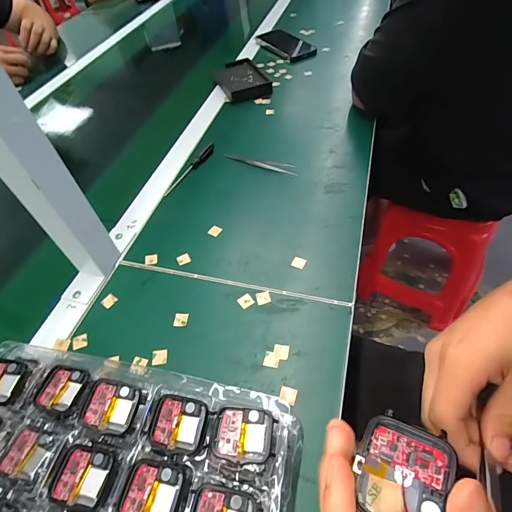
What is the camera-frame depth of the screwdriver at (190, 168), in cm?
55.0
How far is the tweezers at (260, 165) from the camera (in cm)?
55.1
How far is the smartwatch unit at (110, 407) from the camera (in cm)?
27.2
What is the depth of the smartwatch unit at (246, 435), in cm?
25.2
